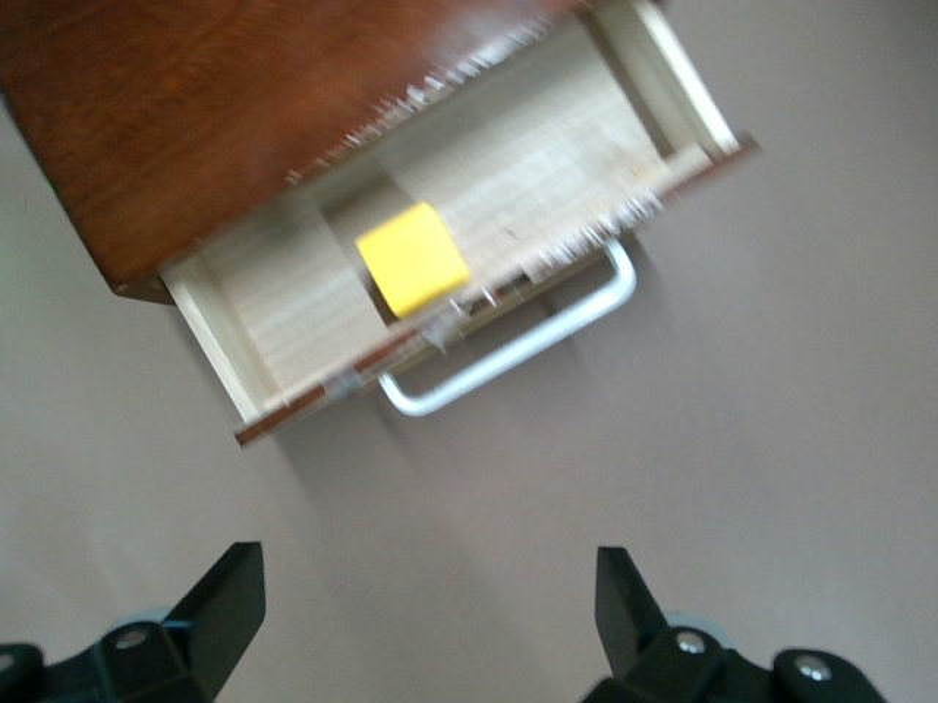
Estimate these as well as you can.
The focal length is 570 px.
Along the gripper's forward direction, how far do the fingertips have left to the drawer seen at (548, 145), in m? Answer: About 0.228 metres, forward only.
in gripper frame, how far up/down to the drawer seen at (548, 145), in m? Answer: Go 0.171 metres up.
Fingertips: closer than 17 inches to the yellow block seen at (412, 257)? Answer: Yes.
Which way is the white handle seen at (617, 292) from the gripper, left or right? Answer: Confirmed: right.
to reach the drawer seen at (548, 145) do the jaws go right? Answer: Yes.
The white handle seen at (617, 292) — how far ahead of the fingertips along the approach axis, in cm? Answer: 18.8 centimetres in the pointing direction.
